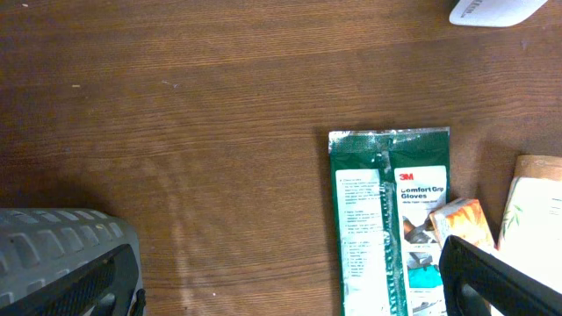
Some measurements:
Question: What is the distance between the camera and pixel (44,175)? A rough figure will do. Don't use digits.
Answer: thirty-five centimetres

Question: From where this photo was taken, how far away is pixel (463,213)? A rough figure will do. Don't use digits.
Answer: thirty centimetres

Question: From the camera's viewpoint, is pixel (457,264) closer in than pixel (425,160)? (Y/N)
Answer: Y

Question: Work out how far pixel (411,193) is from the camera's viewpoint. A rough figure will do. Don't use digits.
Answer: thirty-three centimetres

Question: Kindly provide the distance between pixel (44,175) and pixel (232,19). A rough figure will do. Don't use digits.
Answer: thirty-one centimetres

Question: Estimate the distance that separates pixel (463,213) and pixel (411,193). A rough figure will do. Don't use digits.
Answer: five centimetres

